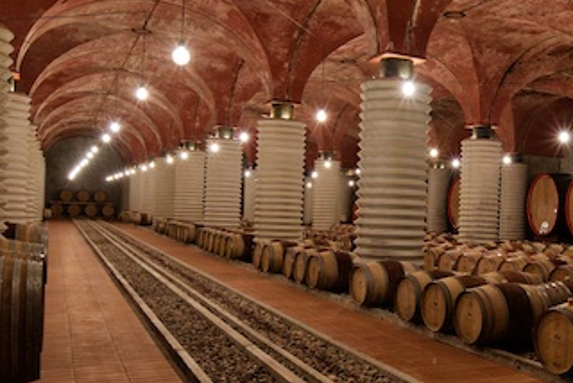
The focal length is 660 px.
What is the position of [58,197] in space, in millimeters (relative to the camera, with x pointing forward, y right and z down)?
(51603, -15651, 562)

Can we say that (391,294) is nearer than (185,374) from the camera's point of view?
No

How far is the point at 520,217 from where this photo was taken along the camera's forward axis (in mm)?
23537

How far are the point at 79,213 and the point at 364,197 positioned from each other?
44468mm

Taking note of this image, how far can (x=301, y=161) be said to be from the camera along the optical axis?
17.3 meters

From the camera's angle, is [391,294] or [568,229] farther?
[568,229]

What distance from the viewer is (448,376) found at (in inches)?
232

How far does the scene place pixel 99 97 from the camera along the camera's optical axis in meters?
35.9

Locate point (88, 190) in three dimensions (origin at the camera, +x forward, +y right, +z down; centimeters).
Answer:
(5663, -1496, 5)

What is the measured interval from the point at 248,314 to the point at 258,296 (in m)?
1.74

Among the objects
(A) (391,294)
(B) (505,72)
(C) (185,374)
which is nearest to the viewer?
(C) (185,374)

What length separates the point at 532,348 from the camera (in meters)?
6.59

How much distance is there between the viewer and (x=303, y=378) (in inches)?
231

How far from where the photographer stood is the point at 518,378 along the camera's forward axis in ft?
19.1

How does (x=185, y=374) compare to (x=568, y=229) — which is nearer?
(x=185, y=374)

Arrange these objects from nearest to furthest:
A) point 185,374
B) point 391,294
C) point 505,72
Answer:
point 185,374 < point 391,294 < point 505,72

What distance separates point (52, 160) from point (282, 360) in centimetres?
5201

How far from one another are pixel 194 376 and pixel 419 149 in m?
6.70

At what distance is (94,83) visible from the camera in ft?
102

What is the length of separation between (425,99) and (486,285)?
210 inches

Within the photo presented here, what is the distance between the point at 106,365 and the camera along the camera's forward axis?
6.51 metres

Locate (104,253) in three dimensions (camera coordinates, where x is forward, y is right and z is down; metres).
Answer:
(19.46, -4.76, 1.73)

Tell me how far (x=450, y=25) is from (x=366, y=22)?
20.5 ft
